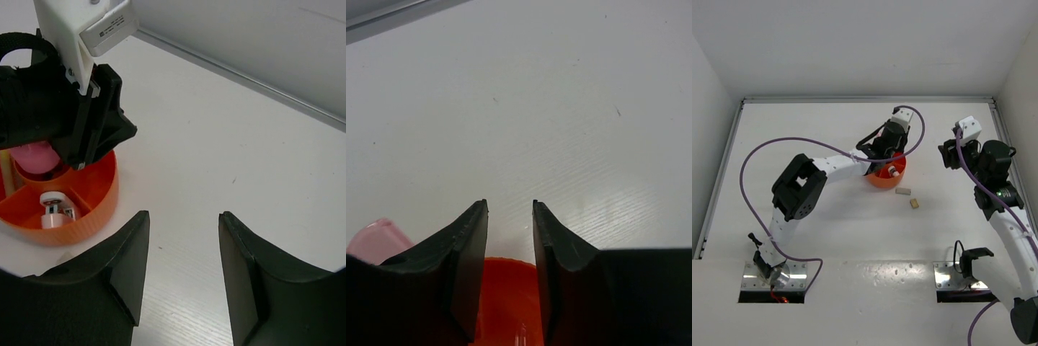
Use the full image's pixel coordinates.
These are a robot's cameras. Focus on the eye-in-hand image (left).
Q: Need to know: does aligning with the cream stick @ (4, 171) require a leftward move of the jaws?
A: Yes
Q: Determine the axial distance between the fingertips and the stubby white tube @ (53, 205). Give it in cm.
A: Approx. 10.1 cm
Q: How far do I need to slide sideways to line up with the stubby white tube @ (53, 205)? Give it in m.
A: Left 0.146 m
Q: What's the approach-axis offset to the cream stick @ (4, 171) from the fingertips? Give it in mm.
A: Approx. 141 mm
